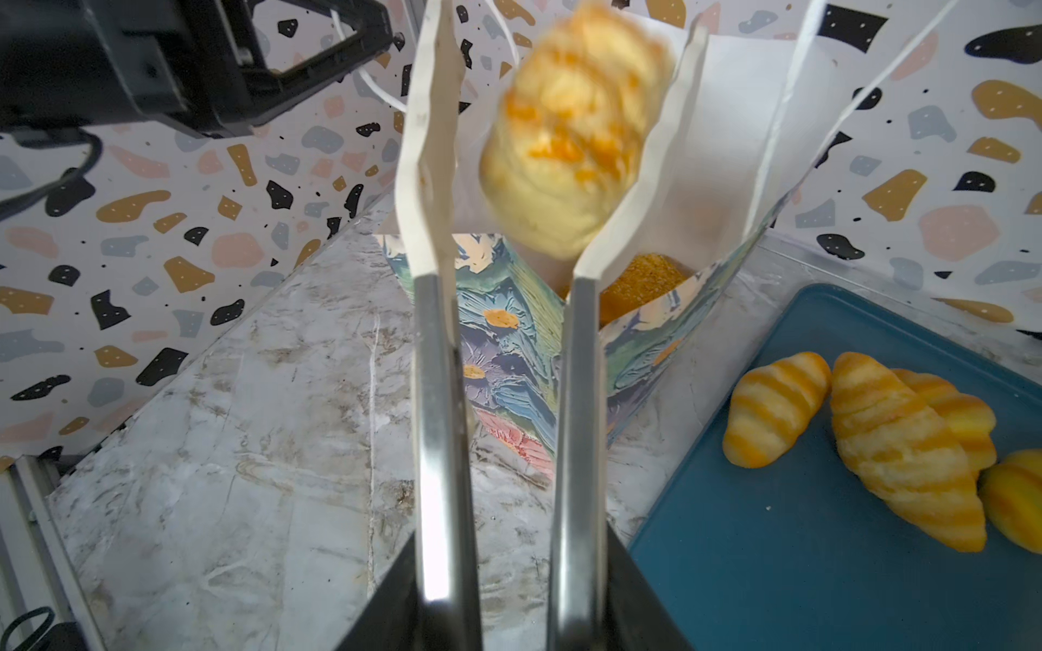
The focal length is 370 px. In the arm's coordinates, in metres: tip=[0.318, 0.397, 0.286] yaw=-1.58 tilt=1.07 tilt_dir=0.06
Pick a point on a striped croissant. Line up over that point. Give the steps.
Striped croissant: at (779, 394)
Going straight down, the gripper lands at: (508, 531)
Offset right in the picture ~ 0.211 m
Offset up in the picture ~ 0.118 m
Picture right, in the arm's axes = (cos(yaw), sin(yaw)) = (cos(-1.58), sin(-1.58)) = (-0.009, -1.000)
Picture up, in the arm's axes = (-sin(yaw), cos(yaw)) = (1.000, -0.009)
Move = offset right * picture right + offset up * picture up = 0.211 * (-0.009, -1.000) + 0.118 * (1.000, -0.009) = (0.116, -0.212) m
New position = tip + move = (0.318, 0.397) + (0.116, -0.212) = (0.434, 0.185) m
Distance to move = sqrt(0.116**2 + (-0.212)**2) = 0.242 m
Lined up to begin with (within 0.02 m)? 0.242 >= 0.02, so no
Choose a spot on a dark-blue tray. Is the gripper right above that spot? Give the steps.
Dark-blue tray: at (779, 561)
Going straight down, the gripper lands at: (508, 531)
Offset right in the picture ~ 0.183 m
Offset up in the picture ~ 0.003 m
Picture right, in the arm's axes = (cos(yaw), sin(yaw)) = (cos(-1.58), sin(-1.58)) = (-0.009, -1.000)
Picture up, in the arm's axes = (-sin(yaw), cos(yaw)) = (1.000, -0.009)
Move = offset right * picture right + offset up * picture up = 0.183 * (-0.009, -1.000) + 0.003 * (1.000, -0.009) = (0.001, -0.183) m
New position = tip + move = (0.318, 0.397) + (0.001, -0.183) = (0.319, 0.214) m
Distance to move = sqrt(0.001**2 + (-0.183)**2) = 0.183 m
Lined up (within 0.02 m)? 0.183 >= 0.02, so no
